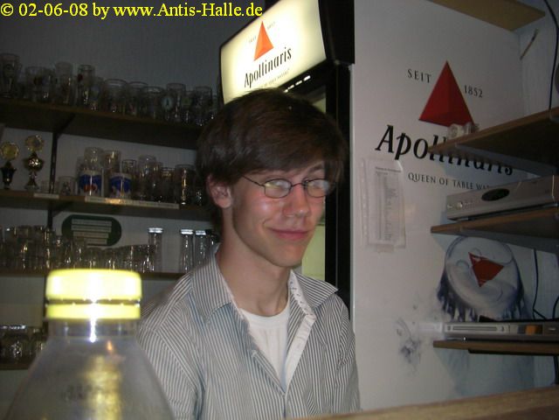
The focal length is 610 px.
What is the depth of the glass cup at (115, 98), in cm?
215.7
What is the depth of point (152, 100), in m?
2.19
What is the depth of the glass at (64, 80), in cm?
207.9
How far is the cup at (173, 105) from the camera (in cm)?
227.0
